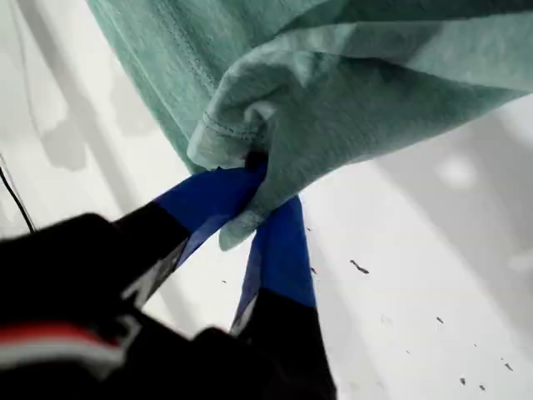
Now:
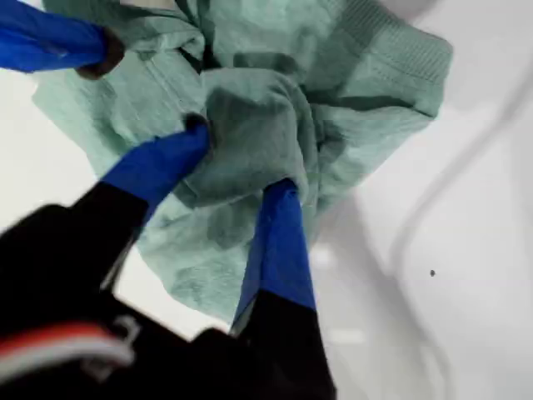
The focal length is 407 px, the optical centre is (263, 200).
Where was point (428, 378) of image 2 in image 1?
out of view
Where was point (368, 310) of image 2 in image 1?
out of view
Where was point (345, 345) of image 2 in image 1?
out of view
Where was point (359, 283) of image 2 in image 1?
out of view
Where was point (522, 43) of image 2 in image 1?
out of view
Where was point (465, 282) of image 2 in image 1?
out of view
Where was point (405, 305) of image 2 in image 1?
out of view
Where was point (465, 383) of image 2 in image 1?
out of view
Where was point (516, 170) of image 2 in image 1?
out of view
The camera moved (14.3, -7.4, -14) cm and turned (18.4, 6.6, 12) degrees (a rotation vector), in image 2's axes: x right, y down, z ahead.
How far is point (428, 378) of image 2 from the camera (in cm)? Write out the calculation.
Match in image 1: out of view, so can't triangulate
Depth by eye ≈ 22.4 cm
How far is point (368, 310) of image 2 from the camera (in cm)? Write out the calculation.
Match in image 1: out of view, so can't triangulate
Depth by eye ≈ 22.5 cm
